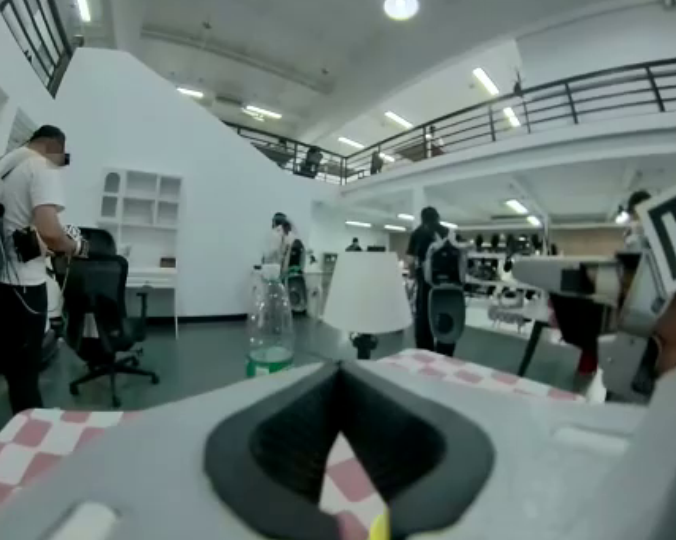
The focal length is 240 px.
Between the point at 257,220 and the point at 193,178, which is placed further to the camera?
the point at 257,220

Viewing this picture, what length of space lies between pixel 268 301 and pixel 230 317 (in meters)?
2.895

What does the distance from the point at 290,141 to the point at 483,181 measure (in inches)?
151.11

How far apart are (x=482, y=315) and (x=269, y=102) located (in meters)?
7.604

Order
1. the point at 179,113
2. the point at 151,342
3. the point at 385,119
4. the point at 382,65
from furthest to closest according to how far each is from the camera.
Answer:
the point at 385,119 > the point at 382,65 > the point at 179,113 > the point at 151,342

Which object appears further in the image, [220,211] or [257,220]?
[257,220]

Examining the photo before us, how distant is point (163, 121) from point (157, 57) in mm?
4145

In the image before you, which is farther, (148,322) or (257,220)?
(257,220)

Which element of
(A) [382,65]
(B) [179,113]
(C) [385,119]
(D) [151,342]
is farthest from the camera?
(C) [385,119]

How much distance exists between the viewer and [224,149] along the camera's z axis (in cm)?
263.2

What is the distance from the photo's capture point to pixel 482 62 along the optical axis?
10.939ft

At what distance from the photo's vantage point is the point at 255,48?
12.727 ft

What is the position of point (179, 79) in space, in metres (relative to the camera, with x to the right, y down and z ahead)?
(-4.233, -4.967, 4.433)

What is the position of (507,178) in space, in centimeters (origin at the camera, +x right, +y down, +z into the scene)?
(250.1, -129.6, 291.9)

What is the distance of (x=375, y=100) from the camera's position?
14.692 feet

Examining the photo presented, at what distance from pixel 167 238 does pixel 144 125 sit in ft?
4.489

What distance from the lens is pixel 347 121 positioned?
532.0 cm

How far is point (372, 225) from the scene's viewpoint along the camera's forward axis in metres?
7.396

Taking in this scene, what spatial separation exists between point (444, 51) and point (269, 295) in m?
5.052

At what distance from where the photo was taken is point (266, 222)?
10.399 feet

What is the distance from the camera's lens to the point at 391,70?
3882 millimetres

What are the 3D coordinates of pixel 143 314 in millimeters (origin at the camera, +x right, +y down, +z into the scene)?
(-1318, 331, 1350)

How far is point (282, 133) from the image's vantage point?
6.892 meters
